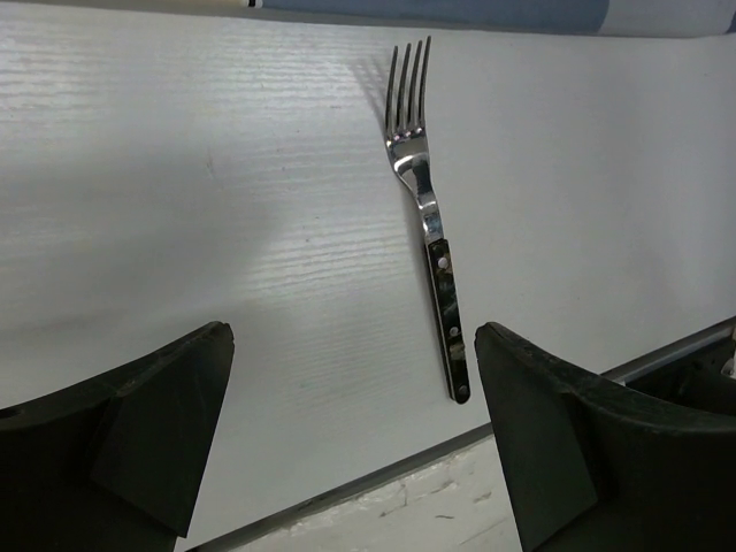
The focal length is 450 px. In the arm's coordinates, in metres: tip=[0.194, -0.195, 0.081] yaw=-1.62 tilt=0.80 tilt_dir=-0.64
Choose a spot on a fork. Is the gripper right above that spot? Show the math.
Fork: at (407, 148)
Going straight down, the gripper lands at: (279, 282)
Offset right in the image ≈ 0.070 m
Offset up in the image ≈ 0.061 m
Image right, in the arm's axes = (cos(yaw), sin(yaw)) = (cos(-1.62), sin(-1.62)) = (-0.049, -0.999)
Image up, in the arm's axes = (-sin(yaw), cos(yaw)) = (0.999, -0.049)
Move = offset right × image right + offset up × image up = 0.070 × (-0.049, -0.999) + 0.061 × (0.999, -0.049) = (0.058, -0.073) m
Goal = tip + move = (0.194, -0.195) + (0.058, -0.073) = (0.252, -0.268) m
Distance to move = √(0.058² + (-0.073)²) = 0.093 m
Lined up (within 0.02 m)? 0.093 ≥ 0.02, so no
